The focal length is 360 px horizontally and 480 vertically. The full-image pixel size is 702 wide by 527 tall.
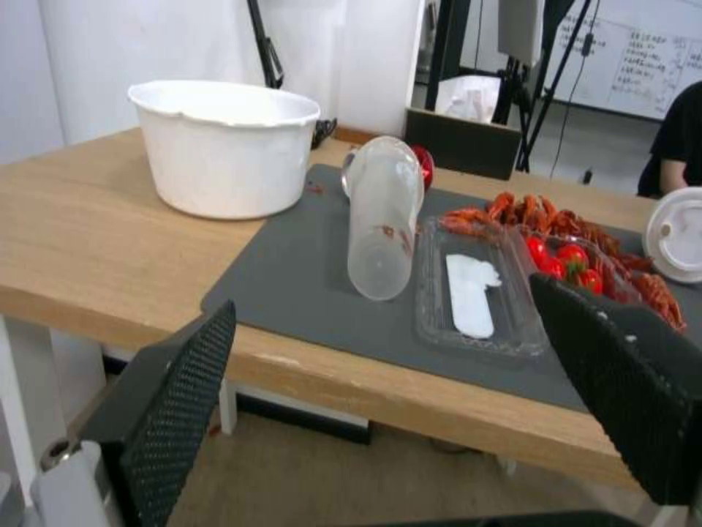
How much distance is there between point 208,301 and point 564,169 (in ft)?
9.882

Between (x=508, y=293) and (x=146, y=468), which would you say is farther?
(x=508, y=293)

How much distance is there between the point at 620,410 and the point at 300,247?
13.24 inches

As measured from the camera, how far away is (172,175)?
15.70 inches

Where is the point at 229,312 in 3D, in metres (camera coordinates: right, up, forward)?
(-0.038, -0.011, 0.113)

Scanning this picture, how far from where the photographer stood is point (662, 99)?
2248 mm

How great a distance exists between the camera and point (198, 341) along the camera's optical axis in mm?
93

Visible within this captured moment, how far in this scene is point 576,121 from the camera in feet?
8.372

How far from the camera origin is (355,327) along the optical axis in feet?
0.980

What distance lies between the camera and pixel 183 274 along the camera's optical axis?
1.084 feet

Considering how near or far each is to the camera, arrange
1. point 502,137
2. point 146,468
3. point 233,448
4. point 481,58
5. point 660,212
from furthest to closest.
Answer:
1. point 481,58
2. point 233,448
3. point 502,137
4. point 660,212
5. point 146,468

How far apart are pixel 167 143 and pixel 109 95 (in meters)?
0.735

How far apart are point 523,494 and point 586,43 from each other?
2139 mm

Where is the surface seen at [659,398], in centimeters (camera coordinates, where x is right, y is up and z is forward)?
(6.2, -2.0, 7.0)

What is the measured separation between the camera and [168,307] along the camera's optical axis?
11.53 inches

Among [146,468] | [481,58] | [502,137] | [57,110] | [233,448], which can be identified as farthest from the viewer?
[481,58]

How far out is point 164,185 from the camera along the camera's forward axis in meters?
0.415

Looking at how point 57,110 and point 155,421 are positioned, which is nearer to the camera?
point 155,421

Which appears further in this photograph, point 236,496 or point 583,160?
point 583,160

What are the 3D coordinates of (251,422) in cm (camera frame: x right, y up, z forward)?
(-32.6, -38.5, 117.2)

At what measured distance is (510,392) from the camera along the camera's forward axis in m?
0.261

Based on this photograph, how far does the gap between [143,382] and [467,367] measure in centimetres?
24.3

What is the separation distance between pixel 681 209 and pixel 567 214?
12.2 cm
